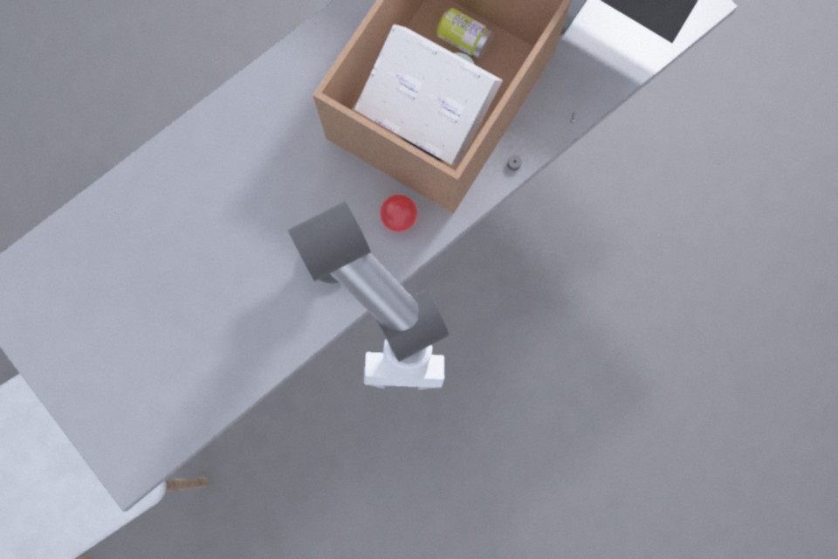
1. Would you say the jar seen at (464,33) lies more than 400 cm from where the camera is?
no
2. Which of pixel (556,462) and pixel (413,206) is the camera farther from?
pixel (556,462)
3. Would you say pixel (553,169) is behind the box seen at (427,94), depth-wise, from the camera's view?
yes
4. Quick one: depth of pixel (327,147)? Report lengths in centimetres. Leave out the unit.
178
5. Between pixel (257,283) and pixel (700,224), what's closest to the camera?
pixel (257,283)
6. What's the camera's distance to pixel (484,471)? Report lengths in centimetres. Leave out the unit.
251
